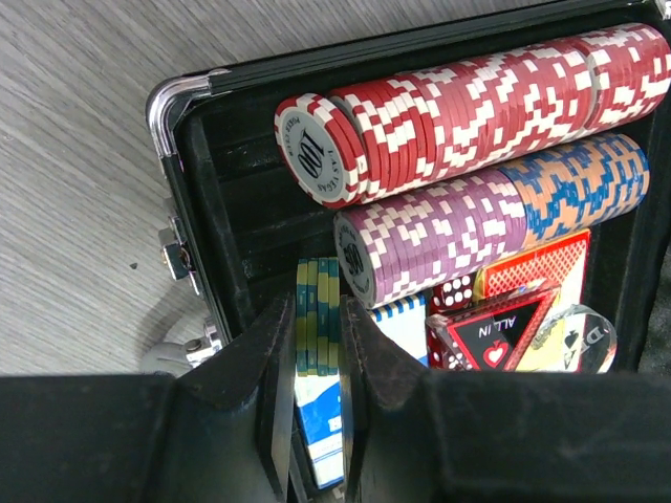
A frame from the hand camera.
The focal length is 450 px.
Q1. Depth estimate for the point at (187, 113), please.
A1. 0.128 m.

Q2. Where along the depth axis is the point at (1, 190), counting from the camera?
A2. 0.144 m.

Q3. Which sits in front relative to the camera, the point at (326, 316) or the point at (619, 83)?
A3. The point at (326, 316).

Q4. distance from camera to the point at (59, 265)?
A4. 0.160 m.

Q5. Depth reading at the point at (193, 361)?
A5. 0.161 m.

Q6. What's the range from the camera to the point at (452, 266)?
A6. 0.171 m.

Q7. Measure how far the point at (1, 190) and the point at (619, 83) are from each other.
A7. 0.219 m.

